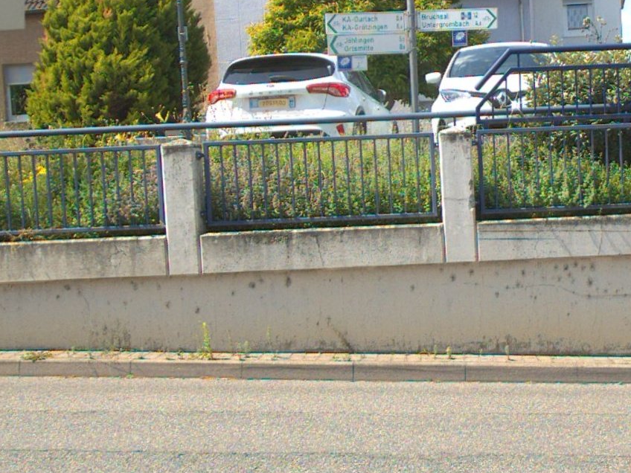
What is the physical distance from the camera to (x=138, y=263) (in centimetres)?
1140

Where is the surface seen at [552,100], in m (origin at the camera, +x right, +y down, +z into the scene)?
(2.29, -1.26, 11.45)

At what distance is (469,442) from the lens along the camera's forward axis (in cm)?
791

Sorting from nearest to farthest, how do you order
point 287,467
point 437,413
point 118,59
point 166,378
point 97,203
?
point 287,467 < point 437,413 < point 166,378 < point 97,203 < point 118,59

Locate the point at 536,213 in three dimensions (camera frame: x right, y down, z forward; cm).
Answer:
(208, -20, 1123)

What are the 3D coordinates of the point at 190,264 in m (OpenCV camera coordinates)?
(-1.14, 0.24, 11.32)

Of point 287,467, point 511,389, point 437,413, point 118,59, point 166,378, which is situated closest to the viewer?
point 287,467

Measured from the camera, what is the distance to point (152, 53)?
27886 mm

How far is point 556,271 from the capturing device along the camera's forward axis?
11.0m

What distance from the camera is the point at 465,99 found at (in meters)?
13.3

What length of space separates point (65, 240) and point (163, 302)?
1051 millimetres

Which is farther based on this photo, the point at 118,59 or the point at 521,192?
the point at 118,59

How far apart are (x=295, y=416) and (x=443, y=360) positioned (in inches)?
89.6

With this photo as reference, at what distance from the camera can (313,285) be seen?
11276 millimetres

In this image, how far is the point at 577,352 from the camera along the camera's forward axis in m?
11.0

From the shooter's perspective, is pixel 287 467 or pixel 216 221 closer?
pixel 287 467

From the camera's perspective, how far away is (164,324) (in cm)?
1151

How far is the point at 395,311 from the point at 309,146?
177cm

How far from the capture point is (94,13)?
2792 cm

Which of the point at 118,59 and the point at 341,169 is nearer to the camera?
the point at 341,169

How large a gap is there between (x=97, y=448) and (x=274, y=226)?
409 cm

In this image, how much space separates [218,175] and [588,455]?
5.63 meters

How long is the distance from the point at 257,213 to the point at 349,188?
89 centimetres
